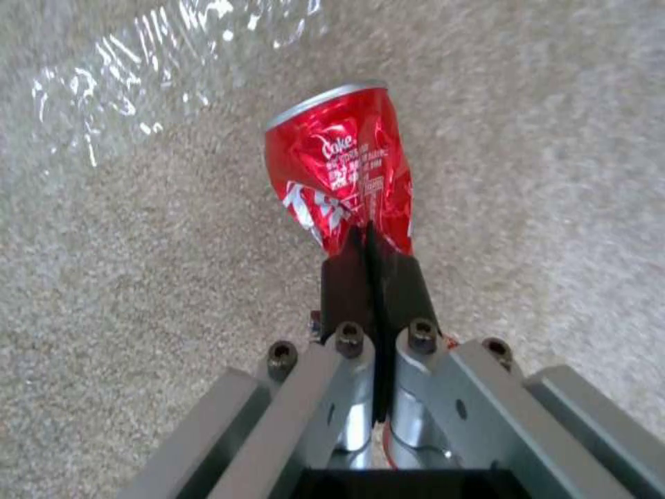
Seen from the camera, the spot at pixel (293,46) lies at a depth of 180mm.
Looking through the camera, the spot at pixel (42,432) is about 180mm away.
The distance between the camera and the spot at pixel (208,443) comes out to 65mm.
From the viewpoint of this photo, the spot at pixel (555,148) is 212mm away.
